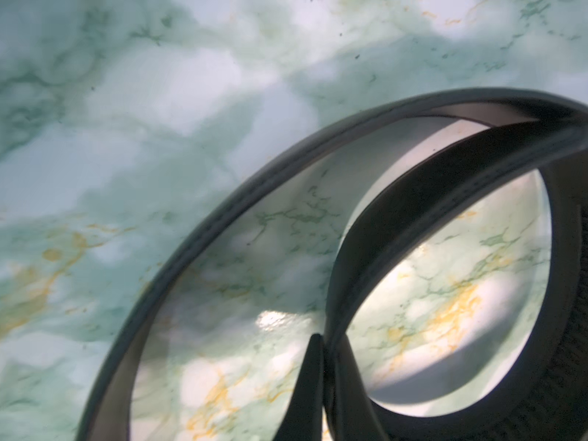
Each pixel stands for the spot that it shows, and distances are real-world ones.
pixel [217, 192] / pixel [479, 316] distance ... 138 mm
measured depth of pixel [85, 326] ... 104 mm
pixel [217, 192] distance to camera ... 93 mm
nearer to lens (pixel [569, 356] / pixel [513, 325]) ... pixel [569, 356]
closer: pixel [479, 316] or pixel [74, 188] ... pixel [74, 188]
